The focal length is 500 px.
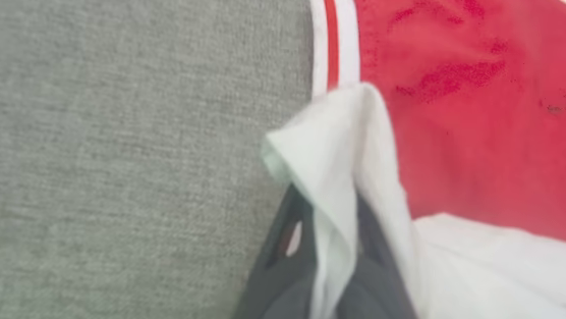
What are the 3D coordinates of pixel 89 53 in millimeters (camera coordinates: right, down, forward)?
(-55, -30, 149)

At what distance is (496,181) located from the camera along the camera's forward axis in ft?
0.49

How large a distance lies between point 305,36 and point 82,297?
10.5 cm

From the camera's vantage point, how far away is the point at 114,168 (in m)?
0.14

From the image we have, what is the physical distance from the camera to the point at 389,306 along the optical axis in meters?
0.07

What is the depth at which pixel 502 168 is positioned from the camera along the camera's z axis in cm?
15.3

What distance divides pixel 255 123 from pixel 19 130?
60mm

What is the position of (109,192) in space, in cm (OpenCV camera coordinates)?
(-4.3, 0.8, 13.2)

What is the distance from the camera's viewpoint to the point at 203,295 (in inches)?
4.92

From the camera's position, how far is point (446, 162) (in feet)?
0.49

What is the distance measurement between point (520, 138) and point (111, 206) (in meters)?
0.12

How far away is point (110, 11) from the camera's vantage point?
158 mm

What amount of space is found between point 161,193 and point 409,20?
0.10 m

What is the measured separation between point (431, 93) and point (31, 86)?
0.12 m

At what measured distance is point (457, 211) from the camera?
14.6 centimetres

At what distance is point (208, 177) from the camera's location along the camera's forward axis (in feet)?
0.46

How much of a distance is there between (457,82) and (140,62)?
0.324ft

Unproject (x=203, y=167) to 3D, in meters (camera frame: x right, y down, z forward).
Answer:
(-0.021, 0.002, 0.140)
